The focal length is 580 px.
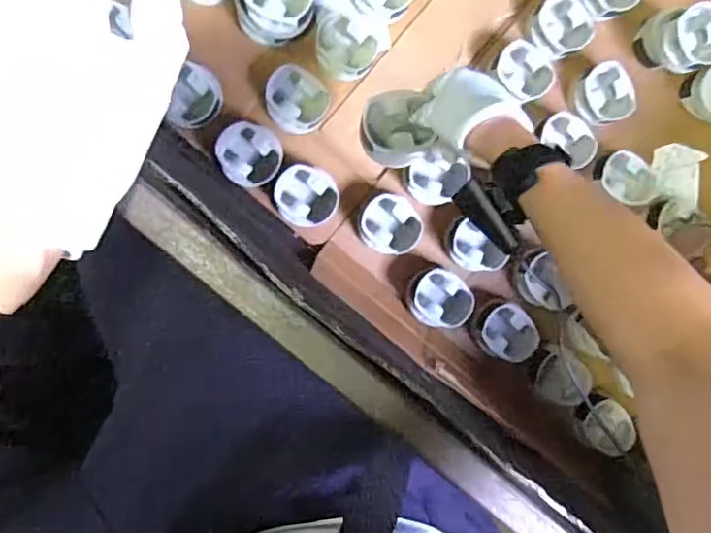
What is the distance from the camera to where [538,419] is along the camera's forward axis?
0.75m

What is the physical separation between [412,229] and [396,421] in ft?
1.41

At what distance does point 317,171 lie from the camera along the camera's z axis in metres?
0.71

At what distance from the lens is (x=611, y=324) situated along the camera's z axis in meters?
0.38

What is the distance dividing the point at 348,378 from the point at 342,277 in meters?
0.43

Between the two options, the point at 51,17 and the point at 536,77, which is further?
the point at 536,77

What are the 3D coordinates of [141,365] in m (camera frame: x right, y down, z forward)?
(-0.152, 0.069, 0.435)

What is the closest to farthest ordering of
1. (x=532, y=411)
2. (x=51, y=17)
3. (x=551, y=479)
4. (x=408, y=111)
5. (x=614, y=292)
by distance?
(x=51, y=17) < (x=614, y=292) < (x=408, y=111) < (x=551, y=479) < (x=532, y=411)

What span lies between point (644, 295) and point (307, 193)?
453 mm

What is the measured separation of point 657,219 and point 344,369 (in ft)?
2.00

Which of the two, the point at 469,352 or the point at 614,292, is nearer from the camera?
the point at 614,292

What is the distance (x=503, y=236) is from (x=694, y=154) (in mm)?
483

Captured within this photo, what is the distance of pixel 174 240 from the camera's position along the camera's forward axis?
11.49 inches

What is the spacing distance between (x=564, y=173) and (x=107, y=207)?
0.30 metres

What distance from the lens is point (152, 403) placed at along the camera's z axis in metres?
0.43

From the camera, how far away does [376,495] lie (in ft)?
1.19

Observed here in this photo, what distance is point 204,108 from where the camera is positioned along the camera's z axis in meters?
0.69

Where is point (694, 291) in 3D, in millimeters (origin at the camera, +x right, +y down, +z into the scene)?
(203, 15, 338)

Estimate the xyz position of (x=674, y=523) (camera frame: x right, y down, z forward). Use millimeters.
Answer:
(149, 119, 273)

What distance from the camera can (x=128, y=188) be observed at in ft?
0.91

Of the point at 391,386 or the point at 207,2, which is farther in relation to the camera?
the point at 207,2

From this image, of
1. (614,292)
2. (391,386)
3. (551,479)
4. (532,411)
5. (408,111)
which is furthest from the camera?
(532,411)

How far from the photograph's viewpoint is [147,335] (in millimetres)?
437
